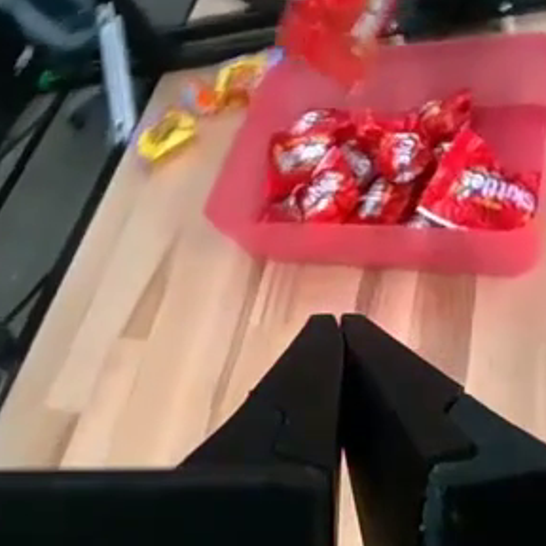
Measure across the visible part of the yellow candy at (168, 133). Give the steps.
Actual span ~ 6.9 cm
Endpoints: (142, 156), (190, 116)
Span in the image = sqrt((190 - 142)**2 + (156 - 116)**2) = 62 px
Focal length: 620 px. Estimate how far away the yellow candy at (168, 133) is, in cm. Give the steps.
Distance = focal length * actual span / span in the image = 620 * 6.9 / 62 = 69.0 cm
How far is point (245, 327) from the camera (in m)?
0.499
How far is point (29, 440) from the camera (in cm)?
51.8
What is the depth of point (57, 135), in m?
2.416
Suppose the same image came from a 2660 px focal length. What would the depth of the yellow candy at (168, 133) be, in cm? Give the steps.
Distance = focal length * actual span / span in the image = 2660 * 6.9 / 62 = 296.0 cm
